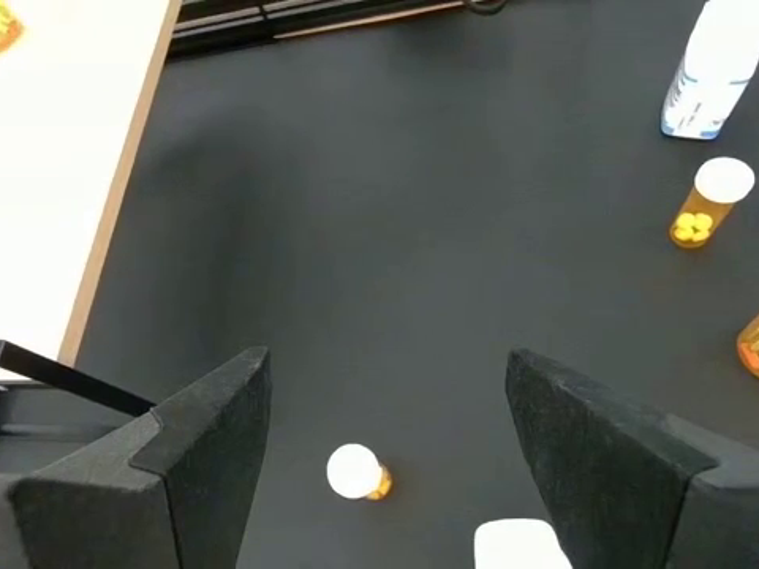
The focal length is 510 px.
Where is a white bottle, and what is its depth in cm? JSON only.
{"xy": [736, 26], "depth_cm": 29.9}
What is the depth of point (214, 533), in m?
0.074
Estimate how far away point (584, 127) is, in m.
0.391
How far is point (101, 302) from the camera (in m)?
0.436
